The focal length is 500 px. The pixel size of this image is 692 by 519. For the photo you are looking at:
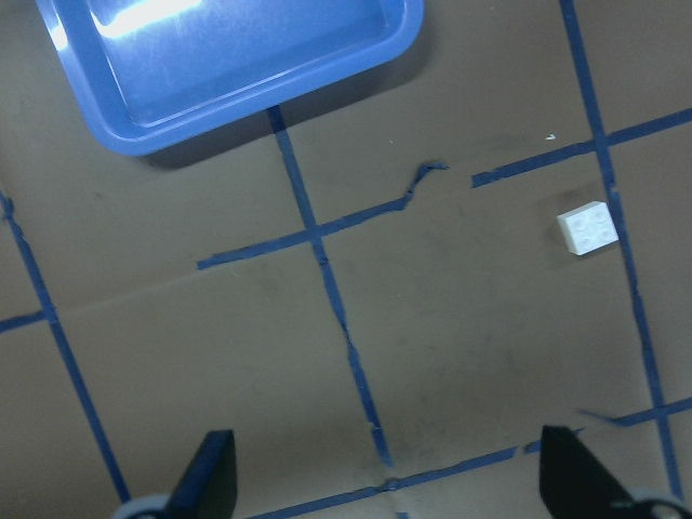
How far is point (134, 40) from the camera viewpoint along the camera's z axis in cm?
39.5

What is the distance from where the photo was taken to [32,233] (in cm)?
42.3

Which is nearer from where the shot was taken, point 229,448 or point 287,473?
point 229,448

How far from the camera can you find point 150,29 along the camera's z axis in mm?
393

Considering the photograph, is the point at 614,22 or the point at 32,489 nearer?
the point at 614,22

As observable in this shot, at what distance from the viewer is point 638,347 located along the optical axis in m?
0.420

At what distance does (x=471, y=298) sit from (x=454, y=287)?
0.018 m

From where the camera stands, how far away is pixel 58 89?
404 millimetres

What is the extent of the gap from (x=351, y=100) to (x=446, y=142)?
0.081 metres

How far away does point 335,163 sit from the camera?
40.4cm

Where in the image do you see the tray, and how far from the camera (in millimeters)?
[109, 134], 376 millimeters

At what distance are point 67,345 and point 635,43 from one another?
0.525m

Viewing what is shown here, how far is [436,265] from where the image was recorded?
1.359ft

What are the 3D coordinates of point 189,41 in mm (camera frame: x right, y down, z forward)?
(-124, -171, 394)

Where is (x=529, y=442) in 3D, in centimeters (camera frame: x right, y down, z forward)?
(15.7, 15.9, 43.6)

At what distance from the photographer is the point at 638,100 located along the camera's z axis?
15.29 inches

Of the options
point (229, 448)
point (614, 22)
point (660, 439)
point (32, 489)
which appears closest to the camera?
point (229, 448)

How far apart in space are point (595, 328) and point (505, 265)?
9.3 centimetres
